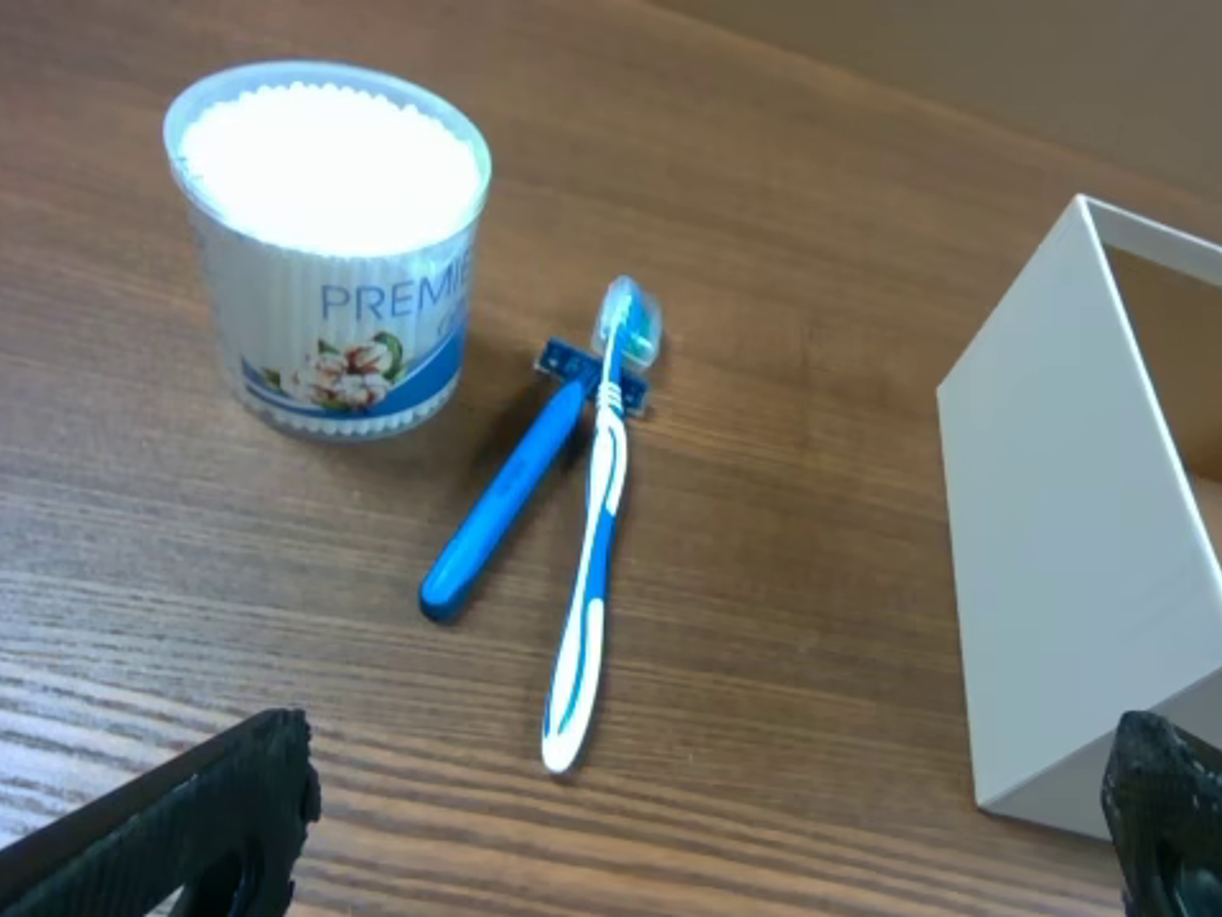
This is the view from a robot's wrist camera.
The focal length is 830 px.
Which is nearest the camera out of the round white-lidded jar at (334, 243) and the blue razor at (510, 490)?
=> the round white-lidded jar
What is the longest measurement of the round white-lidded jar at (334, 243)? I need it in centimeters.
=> about 10.9cm
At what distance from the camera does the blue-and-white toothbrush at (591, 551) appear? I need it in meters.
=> about 0.247m
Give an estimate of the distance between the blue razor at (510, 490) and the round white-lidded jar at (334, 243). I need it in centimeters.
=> about 8.4cm
